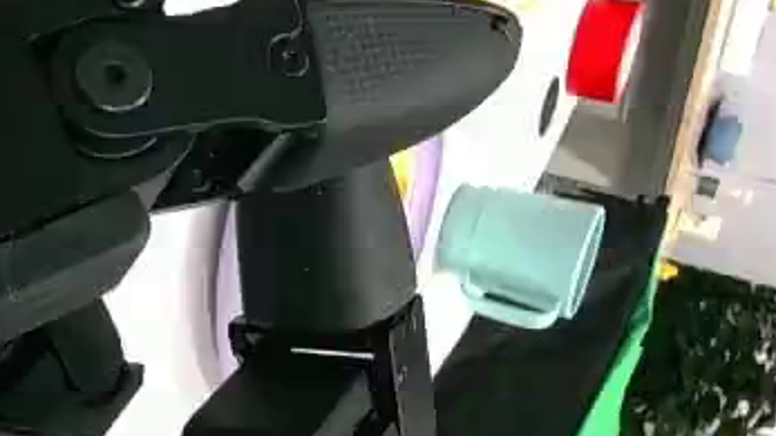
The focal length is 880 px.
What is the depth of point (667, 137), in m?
2.126
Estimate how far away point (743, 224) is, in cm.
241.3
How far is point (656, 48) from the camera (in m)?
2.000
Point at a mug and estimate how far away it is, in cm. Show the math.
Pixel: (519, 251)
Edges: (501, 320), (529, 194)
Span in pixels = √((529 − 501)² + (320 − 194)²) = 129 px
True span ≈ 8.8 cm
Depth = focal length × true span / span in pixels = 880 × 8.8 / 129 = 60.0 cm
